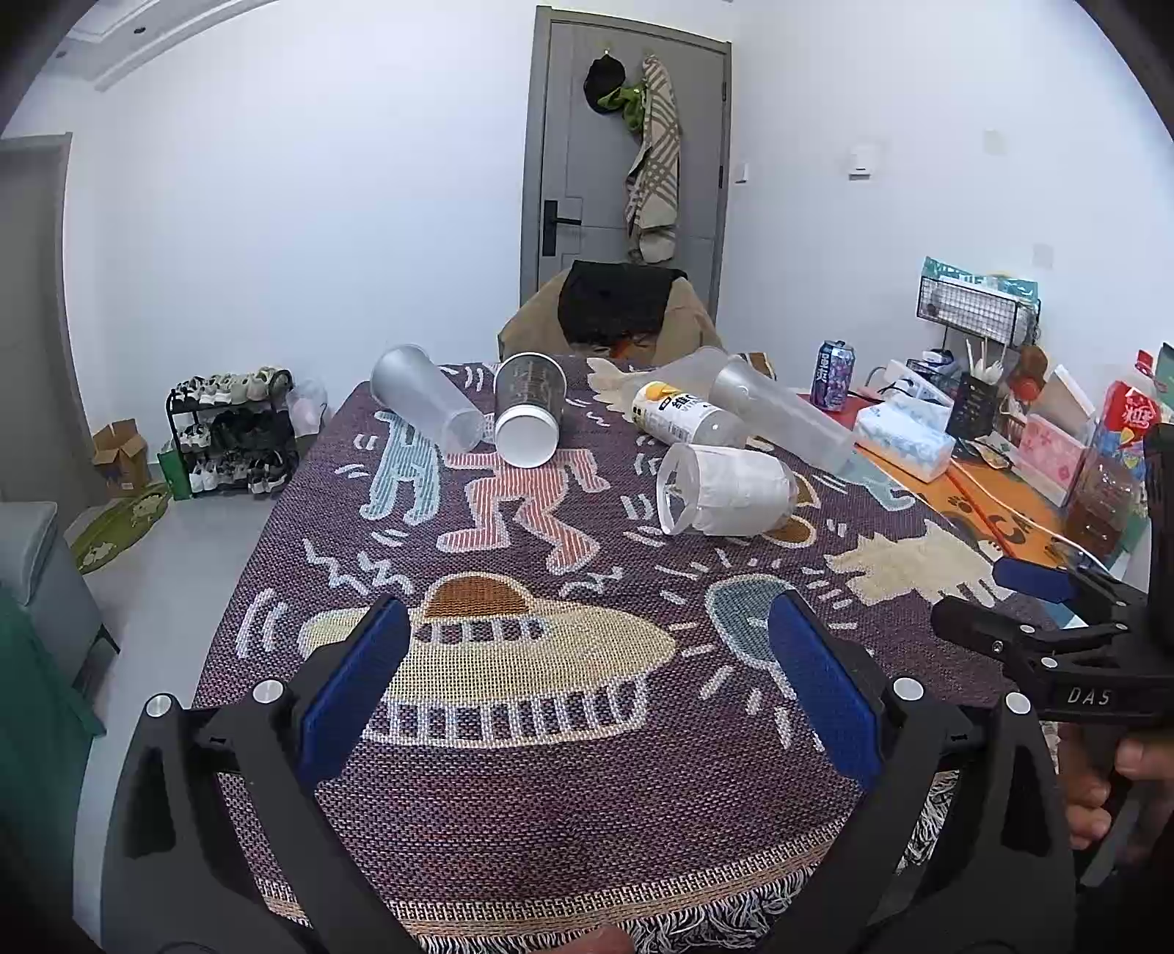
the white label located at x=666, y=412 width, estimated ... 6 cm
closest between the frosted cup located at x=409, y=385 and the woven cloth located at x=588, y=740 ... the woven cloth
